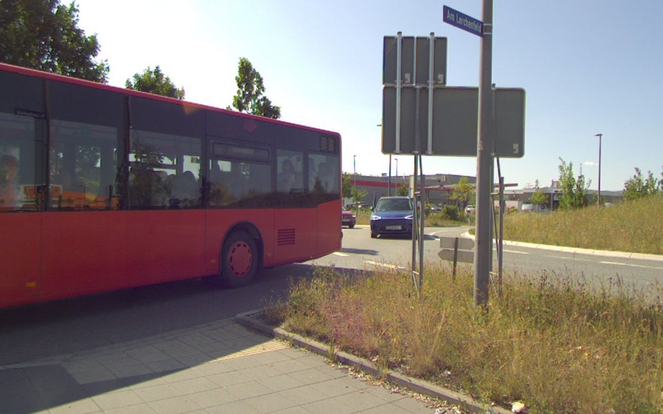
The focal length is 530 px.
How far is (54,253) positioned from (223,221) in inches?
114

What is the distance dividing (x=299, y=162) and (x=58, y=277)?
17.9ft

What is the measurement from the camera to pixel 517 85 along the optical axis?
7.27 meters

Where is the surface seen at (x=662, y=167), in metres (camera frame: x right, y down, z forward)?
(38.21, -4.52, 64.68)

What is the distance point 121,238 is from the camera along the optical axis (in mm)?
6729

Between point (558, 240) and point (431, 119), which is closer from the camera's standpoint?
point (431, 119)

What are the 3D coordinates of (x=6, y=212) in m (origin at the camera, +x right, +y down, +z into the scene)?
(-3.48, 0.07, 5.44)

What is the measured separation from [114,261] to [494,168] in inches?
196

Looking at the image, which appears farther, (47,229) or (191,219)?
(191,219)

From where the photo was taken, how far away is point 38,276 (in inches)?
228

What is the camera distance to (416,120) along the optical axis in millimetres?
7175

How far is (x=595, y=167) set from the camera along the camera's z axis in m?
43.4

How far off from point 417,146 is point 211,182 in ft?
11.1

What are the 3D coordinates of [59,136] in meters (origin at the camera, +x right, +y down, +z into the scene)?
(-4.39, -1.09, 8.22)

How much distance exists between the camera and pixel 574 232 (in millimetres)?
16690

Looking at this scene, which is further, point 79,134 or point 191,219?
point 79,134

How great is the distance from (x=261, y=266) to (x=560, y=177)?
54.5m

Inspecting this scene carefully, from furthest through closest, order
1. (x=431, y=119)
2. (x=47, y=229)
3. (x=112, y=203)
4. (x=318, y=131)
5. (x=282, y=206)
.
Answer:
(x=318, y=131) → (x=282, y=206) → (x=431, y=119) → (x=112, y=203) → (x=47, y=229)

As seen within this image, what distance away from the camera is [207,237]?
8.05 meters

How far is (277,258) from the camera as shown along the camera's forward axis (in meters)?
9.68

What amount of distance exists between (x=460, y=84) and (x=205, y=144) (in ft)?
18.8

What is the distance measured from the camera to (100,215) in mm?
6430

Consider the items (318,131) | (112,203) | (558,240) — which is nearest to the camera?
(112,203)
